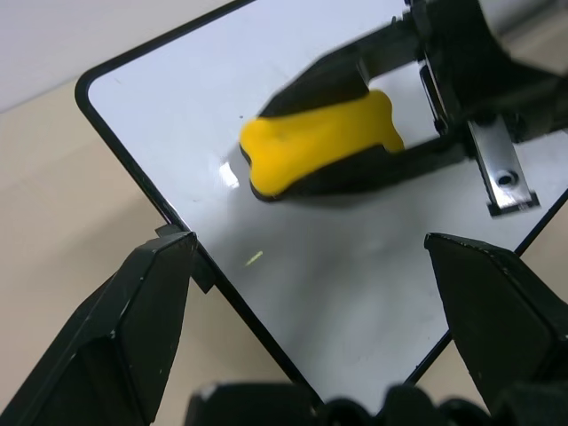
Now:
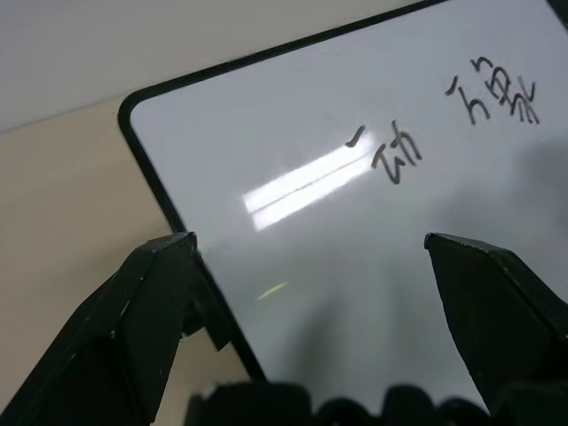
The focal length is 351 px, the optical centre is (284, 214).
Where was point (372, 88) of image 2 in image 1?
[307, 41]
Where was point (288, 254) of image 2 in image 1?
[237, 228]
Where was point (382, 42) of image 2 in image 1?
out of view
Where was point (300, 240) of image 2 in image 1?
[247, 213]
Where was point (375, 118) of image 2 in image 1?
hidden
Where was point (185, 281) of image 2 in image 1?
on the gripper
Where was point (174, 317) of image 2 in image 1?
on the gripper
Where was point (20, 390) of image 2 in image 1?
on the gripper
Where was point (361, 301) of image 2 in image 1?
[318, 264]
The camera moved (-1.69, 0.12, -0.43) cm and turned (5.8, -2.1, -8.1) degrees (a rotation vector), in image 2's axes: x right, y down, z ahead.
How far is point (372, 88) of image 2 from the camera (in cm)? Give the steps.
In image 1: (307, 41)
Lens distortion: small
Without the rotation = (307, 41) rotated by (-5.8, 2.1, 8.1) degrees = (339, 88)
Parallax in x = 339 - 372 = -33 px
Pixels from centre = 339 - 284 = 55 px
Depth = (focal length · move right - pixels from centre · move ahead) / parallax = (351 · (-1.69) - 55 · (-0.43)) / (-33) = (-593.19 - (-23.65)) / (-33) = -569.54 / (-33) = 17.3 cm
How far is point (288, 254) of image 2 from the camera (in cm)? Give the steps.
In image 1: (237, 228)
Lens distortion: small
Without the rotation = (237, 228) rotated by (-5.8, 2.1, 8.1) degrees = (246, 258)
Parallax in x = 246 - 288 = -42 px
Pixels from centre = 246 - 284 = -38 px
Depth = (focal length · move right - pixels from centre · move ahead) / parallax = (351 · (-1.69) - (-38) · (-0.43)) / (-42) = (-593.19 - 16.34) / (-42) = -609.53 / (-42) = 14.5 cm
